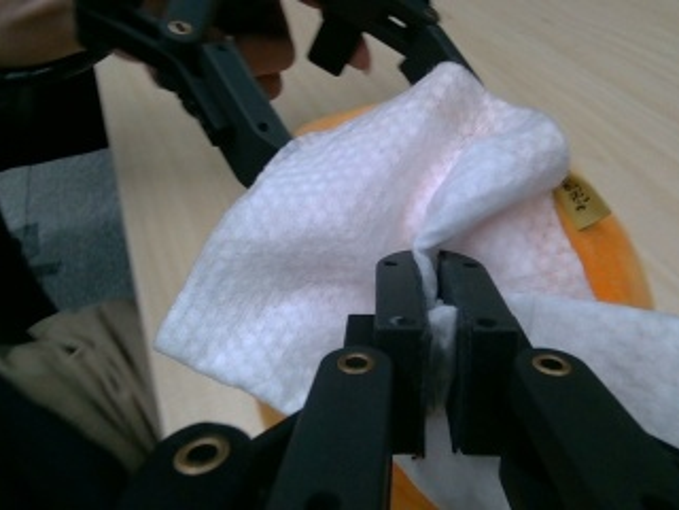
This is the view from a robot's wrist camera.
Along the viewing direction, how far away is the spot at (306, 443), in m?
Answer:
Depth: 0.053 m.
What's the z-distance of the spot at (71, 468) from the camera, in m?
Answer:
0.247 m.
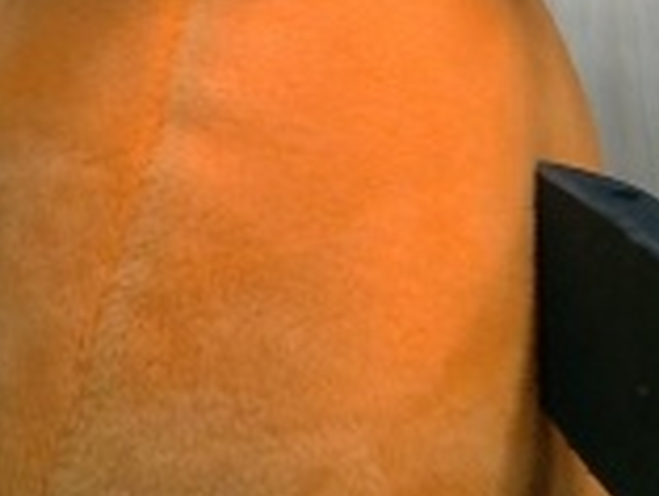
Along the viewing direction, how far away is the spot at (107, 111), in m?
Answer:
Depth: 0.079 m.
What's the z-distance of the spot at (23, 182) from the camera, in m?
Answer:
0.081 m.
